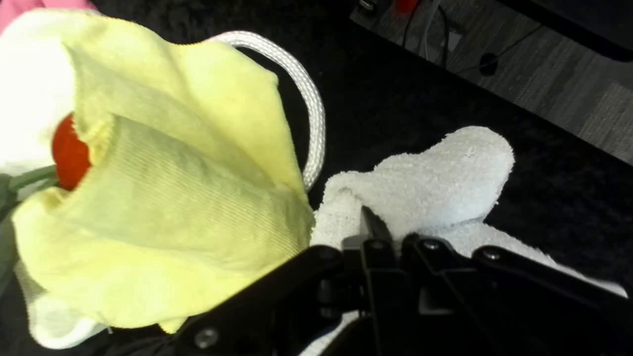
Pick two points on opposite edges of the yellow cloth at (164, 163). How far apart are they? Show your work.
Actual span ≈ 21.7 cm
Edge pixels: (158, 322), (170, 43)
Span in the image = √((170 - 158)² + (322 - 43)²) = 279 px
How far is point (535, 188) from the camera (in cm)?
29.5
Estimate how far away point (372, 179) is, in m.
0.166
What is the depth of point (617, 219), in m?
0.286
